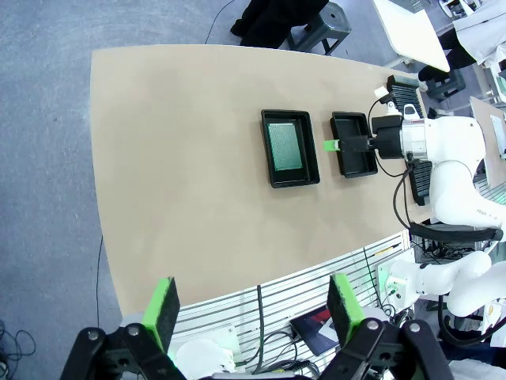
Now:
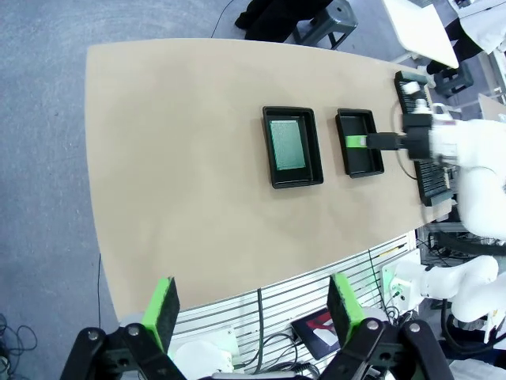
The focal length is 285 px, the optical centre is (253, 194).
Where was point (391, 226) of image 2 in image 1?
[386, 225]
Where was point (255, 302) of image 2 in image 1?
[255, 301]
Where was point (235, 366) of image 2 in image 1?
[236, 364]
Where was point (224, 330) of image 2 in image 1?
[225, 328]
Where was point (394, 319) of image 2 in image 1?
[390, 317]
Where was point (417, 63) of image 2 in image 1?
[410, 68]
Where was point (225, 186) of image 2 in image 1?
[226, 186]
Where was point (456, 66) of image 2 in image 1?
[447, 69]
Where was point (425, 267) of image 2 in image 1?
[420, 265]
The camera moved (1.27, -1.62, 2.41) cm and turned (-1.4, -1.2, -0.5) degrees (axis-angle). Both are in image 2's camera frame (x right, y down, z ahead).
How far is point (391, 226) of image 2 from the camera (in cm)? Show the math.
In image 1: (386, 225)
Lens distortion: too large to triangulate
Estimated depth ≈ 80.6 cm
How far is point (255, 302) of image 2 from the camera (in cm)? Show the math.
In image 1: (255, 301)
Lens distortion: too large to triangulate
Estimated depth ≈ 75.6 cm
